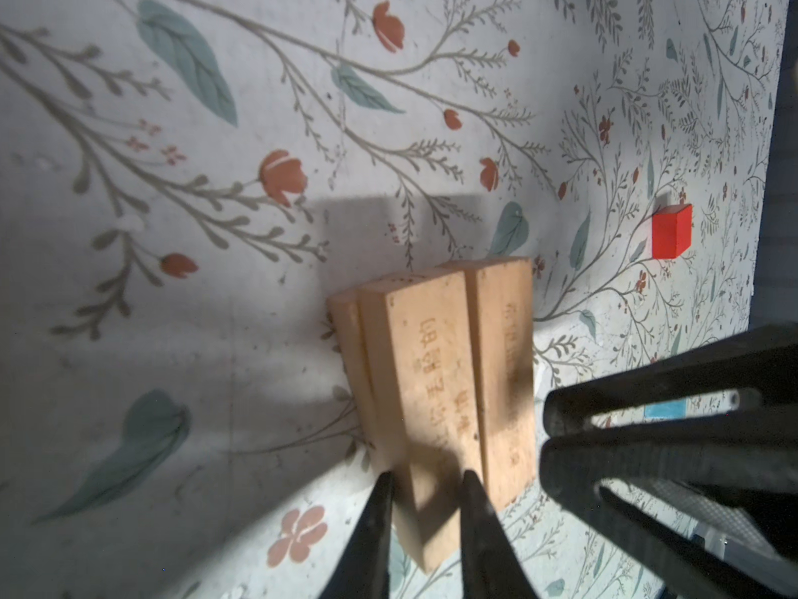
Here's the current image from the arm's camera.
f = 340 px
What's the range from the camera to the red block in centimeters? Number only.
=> 22.7
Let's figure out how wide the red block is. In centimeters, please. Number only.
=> 2.8
